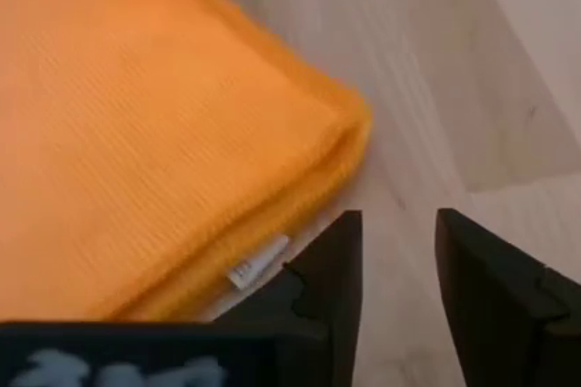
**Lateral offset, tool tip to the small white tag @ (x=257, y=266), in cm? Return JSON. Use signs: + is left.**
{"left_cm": 3.9}

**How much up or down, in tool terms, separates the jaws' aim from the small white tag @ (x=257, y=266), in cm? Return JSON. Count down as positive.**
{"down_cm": 2.3}

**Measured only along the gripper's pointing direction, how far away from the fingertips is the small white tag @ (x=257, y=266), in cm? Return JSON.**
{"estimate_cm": 1.7}

